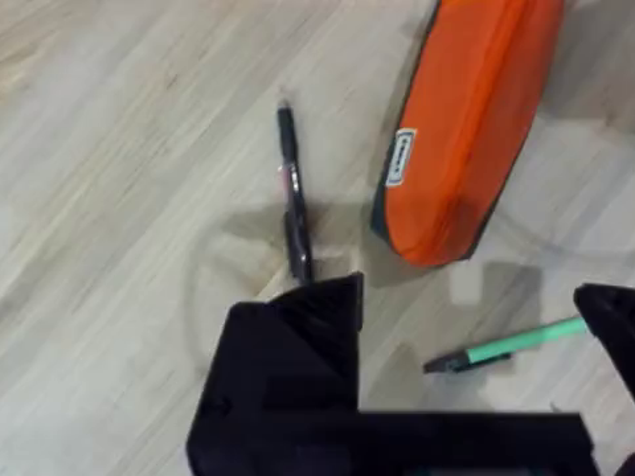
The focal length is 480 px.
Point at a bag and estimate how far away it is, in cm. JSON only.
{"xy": [475, 119], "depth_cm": 25.3}
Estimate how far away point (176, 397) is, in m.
0.344
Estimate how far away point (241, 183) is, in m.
0.345
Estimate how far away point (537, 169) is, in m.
0.355
